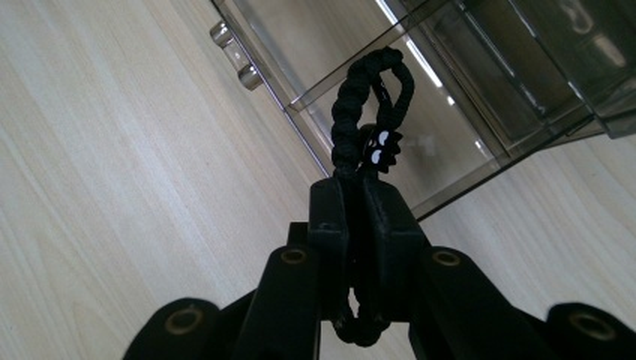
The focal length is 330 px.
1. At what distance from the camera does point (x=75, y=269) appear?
Roughly 7.0 in.
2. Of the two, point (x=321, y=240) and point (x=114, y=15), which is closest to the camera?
Point (x=321, y=240).
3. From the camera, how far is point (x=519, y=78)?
Roughly 7.1 in.
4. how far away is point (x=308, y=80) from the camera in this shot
Roughly 7.2 in.
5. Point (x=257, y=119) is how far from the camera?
Roughly 7.2 in.
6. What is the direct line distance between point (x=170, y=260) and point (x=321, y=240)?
Roughly 5.3 in.
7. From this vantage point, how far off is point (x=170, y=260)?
Roughly 7.0 in.
